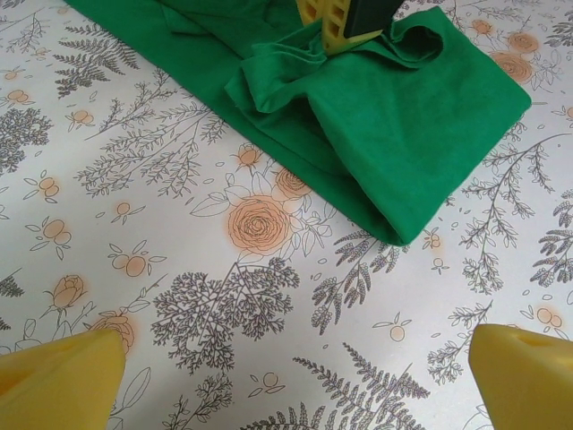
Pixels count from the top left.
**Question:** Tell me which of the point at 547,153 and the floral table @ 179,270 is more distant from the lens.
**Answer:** The point at 547,153

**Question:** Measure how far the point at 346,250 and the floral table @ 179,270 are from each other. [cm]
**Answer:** Around 10.1 cm

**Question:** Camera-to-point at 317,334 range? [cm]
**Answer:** Around 19.1 cm

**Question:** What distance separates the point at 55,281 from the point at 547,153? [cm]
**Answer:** Around 34.2 cm

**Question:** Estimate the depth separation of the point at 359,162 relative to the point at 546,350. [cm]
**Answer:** Around 13.1 cm

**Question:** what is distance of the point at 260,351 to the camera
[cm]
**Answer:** Around 18.6 cm

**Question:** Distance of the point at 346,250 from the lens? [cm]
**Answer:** Around 21.5 cm

